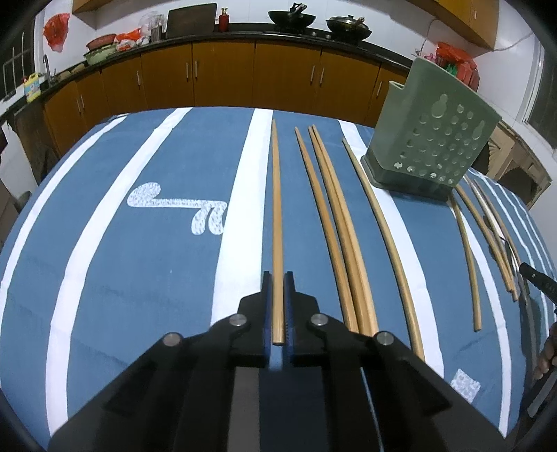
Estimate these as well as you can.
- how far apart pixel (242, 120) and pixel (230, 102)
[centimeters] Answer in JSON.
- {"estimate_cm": 116.4}
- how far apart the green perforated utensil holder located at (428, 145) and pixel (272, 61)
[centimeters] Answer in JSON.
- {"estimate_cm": 121.7}
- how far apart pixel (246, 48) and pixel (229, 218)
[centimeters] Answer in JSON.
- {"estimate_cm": 127.2}
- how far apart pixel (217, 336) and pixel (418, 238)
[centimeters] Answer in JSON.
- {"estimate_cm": 18.9}
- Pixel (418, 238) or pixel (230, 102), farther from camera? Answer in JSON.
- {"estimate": "pixel (230, 102)"}
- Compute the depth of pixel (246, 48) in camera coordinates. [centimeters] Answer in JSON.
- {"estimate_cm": 90.6}
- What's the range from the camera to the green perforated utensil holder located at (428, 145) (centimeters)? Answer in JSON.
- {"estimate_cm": 16.4}
